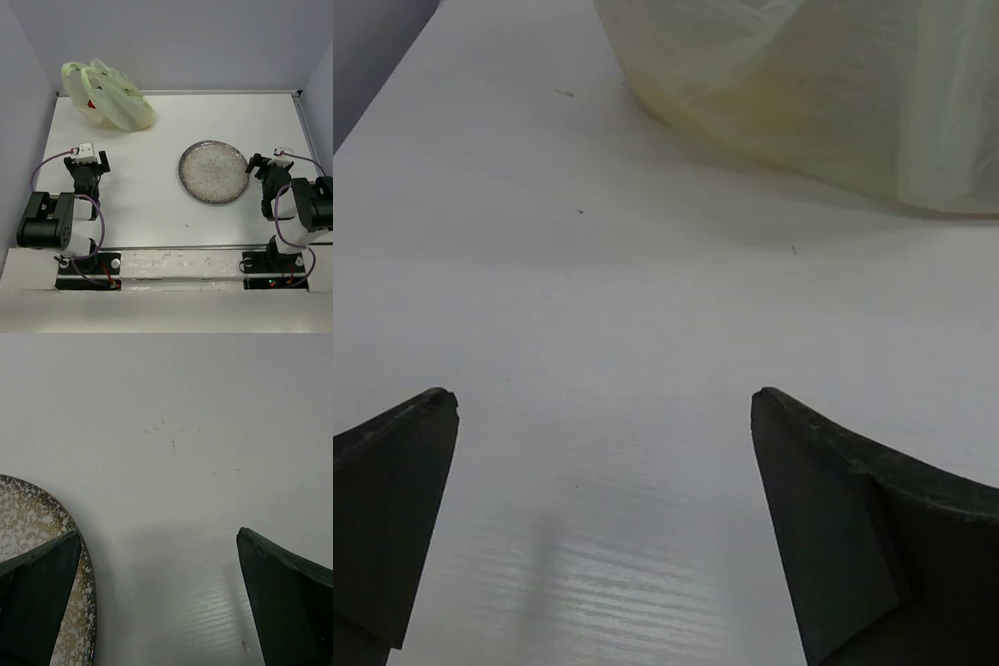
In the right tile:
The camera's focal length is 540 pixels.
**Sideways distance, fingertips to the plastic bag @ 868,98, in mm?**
Should be 118 mm to the right.

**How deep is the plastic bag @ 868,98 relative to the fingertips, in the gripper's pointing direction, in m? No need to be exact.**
Still 0.16 m.

